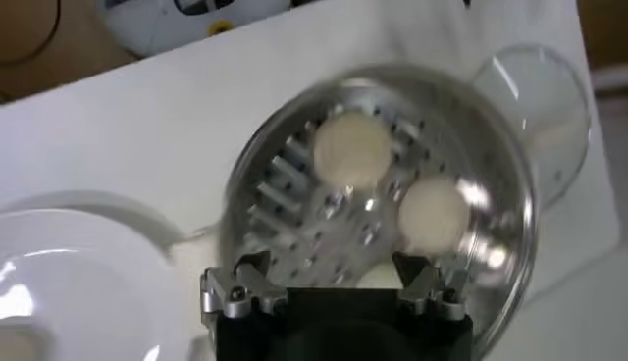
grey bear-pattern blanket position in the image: Grey bear-pattern blanket not visible.
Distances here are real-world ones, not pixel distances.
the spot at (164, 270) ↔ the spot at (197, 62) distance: 11 inches.
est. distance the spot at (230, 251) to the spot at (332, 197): 4 inches.
